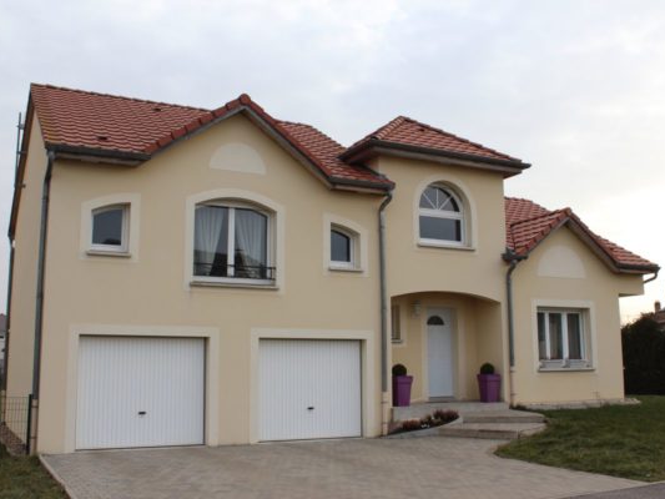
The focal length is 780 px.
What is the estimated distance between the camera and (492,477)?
10.6 metres

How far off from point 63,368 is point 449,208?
9.03m

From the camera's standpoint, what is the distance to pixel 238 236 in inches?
584

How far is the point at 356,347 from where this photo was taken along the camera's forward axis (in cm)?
1563

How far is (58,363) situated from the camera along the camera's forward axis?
41.7ft

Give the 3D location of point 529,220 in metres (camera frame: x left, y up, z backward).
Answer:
(-4.99, 0.74, -19.73)

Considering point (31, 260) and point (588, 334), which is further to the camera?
point (588, 334)

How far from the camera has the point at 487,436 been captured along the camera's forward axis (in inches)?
567

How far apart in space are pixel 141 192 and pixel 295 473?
5.75 metres

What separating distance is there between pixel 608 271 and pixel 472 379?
4.72m

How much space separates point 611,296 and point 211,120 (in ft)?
37.1

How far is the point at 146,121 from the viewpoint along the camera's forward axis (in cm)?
1587

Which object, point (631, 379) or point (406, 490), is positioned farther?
point (631, 379)

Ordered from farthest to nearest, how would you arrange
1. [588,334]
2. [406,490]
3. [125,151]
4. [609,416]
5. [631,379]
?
1. [631,379]
2. [588,334]
3. [609,416]
4. [125,151]
5. [406,490]

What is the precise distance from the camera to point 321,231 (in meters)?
15.4

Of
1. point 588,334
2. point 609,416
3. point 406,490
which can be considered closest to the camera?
point 406,490

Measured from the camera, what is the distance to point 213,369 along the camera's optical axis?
14.0 metres

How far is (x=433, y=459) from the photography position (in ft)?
40.1

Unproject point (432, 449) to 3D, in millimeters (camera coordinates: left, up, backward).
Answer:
(-1702, -3415, -13317)

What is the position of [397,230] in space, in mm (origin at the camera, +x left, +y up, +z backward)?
(-1367, 407, -16464)

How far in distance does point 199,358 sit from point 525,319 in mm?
7978

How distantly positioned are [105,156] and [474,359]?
9732mm

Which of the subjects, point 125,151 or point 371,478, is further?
point 125,151
